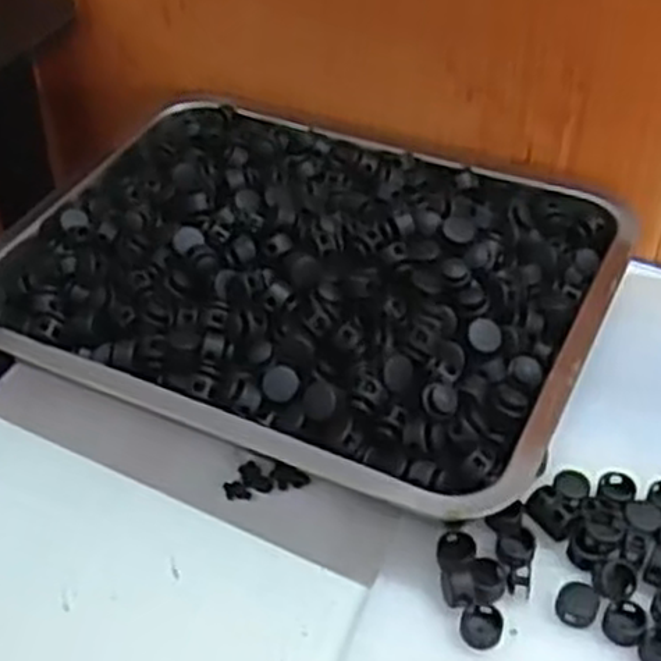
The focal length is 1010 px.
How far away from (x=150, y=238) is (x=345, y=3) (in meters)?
0.19

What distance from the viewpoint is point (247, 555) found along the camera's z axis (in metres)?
0.46

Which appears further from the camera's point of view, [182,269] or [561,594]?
[182,269]

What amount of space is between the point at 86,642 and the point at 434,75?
1.172ft

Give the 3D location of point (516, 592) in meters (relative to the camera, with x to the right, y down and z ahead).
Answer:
(0.078, 0.110, 0.434)

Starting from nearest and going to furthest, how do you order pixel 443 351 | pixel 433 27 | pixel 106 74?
pixel 443 351
pixel 433 27
pixel 106 74

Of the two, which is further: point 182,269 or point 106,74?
point 106,74

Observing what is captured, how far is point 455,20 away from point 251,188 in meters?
0.15

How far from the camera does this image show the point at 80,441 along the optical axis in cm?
51.1

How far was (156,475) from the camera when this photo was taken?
498mm

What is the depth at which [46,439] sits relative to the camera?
512mm

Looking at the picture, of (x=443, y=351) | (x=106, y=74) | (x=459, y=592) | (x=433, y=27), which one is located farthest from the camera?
(x=106, y=74)

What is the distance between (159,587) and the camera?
45.4 cm

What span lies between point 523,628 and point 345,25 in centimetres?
35.5

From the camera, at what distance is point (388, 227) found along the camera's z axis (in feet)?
1.68

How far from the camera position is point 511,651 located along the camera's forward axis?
41.9cm

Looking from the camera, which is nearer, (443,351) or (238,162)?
(443,351)

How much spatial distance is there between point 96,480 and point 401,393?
158 mm

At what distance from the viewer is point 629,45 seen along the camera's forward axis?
20.72 inches

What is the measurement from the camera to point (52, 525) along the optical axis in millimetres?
477

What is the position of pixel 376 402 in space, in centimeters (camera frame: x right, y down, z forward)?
(2.0, 3.2, 44.8)

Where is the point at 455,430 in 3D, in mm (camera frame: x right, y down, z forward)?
(54, 43, 443)

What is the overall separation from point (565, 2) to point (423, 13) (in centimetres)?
8.1
